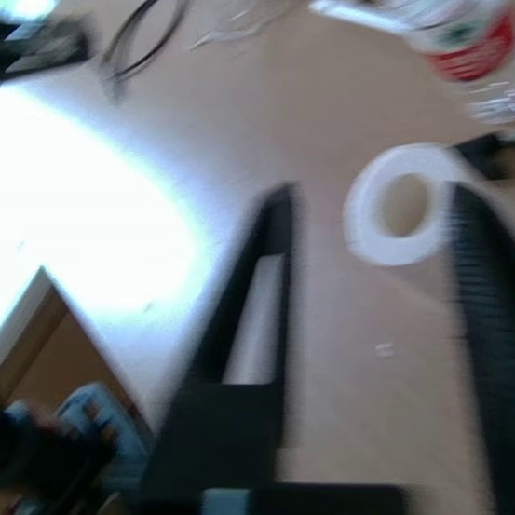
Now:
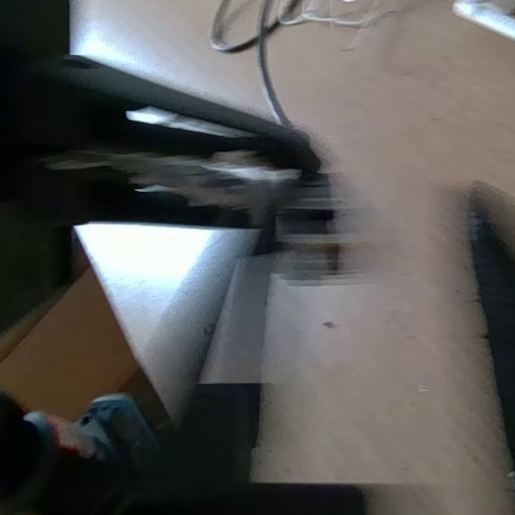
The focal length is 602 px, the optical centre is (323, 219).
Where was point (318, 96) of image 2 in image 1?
[220, 100]
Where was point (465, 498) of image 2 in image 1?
[351, 378]
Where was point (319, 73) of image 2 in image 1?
[220, 81]
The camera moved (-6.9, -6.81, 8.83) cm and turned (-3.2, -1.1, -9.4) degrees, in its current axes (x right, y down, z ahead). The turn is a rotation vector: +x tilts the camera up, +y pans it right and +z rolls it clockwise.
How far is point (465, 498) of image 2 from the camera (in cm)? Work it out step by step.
Match in image 1: (351, 378)
Lens distortion: small
Corrected for the turn = (351, 378) rotated by (3.2, 1.1, 9.4) degrees = (339, 346)
Parallax in y = 346 - 498 = -152 px
Pixels from centre = 346 - 219 = 127 px
Depth = (focal length * move down - pixels from centre * move ahead) / parallax = (602 * (-6.81) - 127 * 8.83) / (-152) = (-4099.62 - 1121.41) / (-152) = -5221.03 / (-152) = 34.3 cm
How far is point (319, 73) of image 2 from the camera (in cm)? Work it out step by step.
Match in image 1: (220, 81)
Lens distortion: small
Corrected for the turn = (220, 81) rotated by (3.2, 1.1, 9.4) degrees = (257, 31)
Parallax in x = 257 - 319 = -62 px
Pixels from centre = 257 - 323 = -66 px
Depth = (focal length * move right - pixels from centre * move ahead) / parallax = (602 * (-6.9) - (-66) * 8.83) / (-62) = (-4153.8 - (-582.78)) / (-62) = -3571.02 / (-62) = 57.6 cm
